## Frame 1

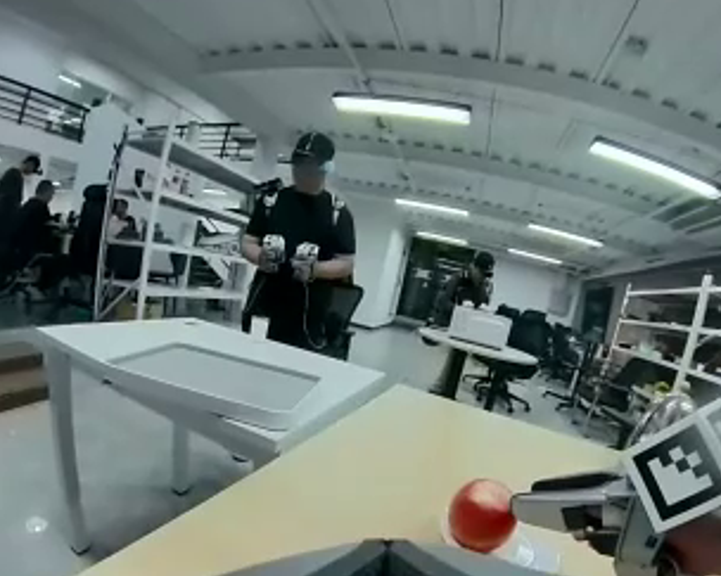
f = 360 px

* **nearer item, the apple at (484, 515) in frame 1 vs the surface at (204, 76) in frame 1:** The apple at (484, 515) in frame 1.
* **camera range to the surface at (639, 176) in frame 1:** 3.19 m.
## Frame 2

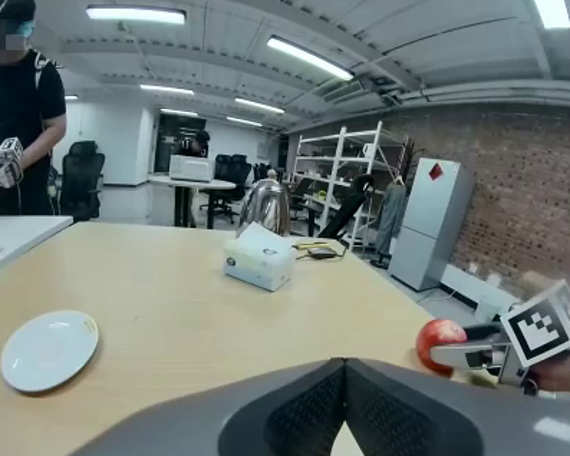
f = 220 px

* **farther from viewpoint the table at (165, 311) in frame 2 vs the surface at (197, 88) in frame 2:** The surface at (197, 88) in frame 2.
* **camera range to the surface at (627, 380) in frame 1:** 3.10 m.
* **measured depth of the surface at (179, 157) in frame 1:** 2.95 m.
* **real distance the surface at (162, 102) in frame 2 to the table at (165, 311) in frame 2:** 6.94 m.
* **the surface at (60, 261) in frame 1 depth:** 2.96 m.
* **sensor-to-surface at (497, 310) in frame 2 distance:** 1.43 m.
